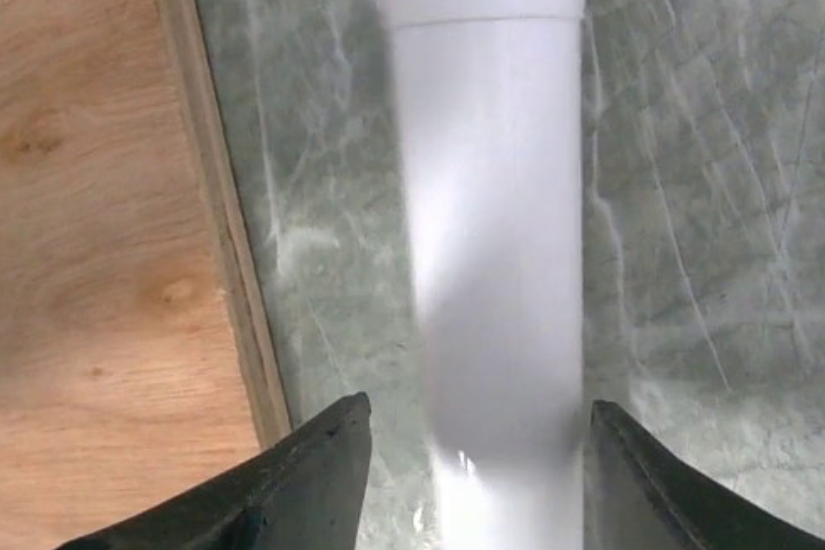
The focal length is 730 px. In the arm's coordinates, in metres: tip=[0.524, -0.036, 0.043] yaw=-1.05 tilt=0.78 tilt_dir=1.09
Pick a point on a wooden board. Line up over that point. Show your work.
Wooden board: pixel (0, 103)
Where the gripper would land: (476, 410)
Error right in the image ≈ -0.175 m
Error up in the image ≈ 0.066 m
Image right, in the arm's axes = (cos(yaw), sin(yaw)) = (cos(-1.05), sin(-1.05)) = (0.498, -0.867)
Image up, in the arm's axes = (-sin(yaw), cos(yaw)) = (0.867, 0.498)
Move = error right × image right + error up × image up = -0.175 × (0.498, -0.867) + 0.066 × (0.867, 0.498) = (-0.030, 0.185) m
Target = tip + move = (0.524, -0.036) + (-0.030, 0.185) = (0.494, 0.149) m
Distance to move = √((-0.030)² + 0.185²) = 0.187 m
Lined up before the move (within 0.02 m)? 0.187 ≥ 0.02, so no
